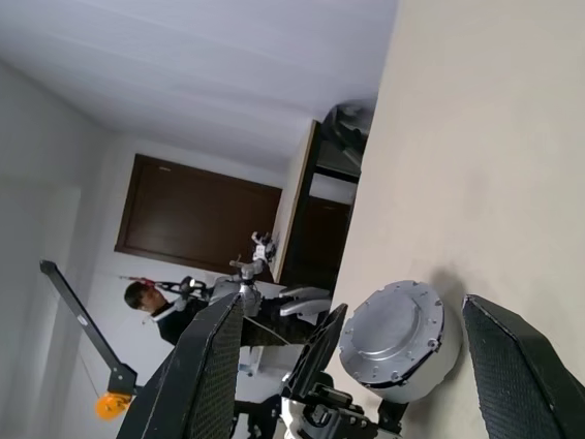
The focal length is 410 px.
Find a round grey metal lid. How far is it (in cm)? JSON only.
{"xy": [393, 330], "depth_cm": 29.7}
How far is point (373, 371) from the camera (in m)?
0.295
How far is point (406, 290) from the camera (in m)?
0.316
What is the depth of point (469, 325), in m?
0.102
